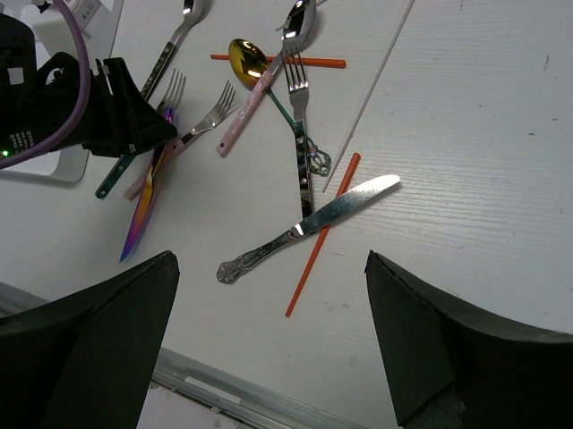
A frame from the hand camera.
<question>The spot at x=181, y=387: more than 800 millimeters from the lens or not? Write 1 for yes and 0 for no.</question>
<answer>0</answer>
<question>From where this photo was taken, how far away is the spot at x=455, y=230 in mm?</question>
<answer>Approx. 327 millimeters.</answer>
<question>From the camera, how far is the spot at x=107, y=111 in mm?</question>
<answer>Approx. 351 millimeters.</answer>
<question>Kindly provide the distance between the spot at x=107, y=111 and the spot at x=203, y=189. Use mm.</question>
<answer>Approx. 138 millimeters.</answer>
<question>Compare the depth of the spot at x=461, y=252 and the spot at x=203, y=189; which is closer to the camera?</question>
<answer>The spot at x=461, y=252.</answer>
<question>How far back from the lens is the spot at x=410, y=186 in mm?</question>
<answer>Approx. 349 millimeters.</answer>
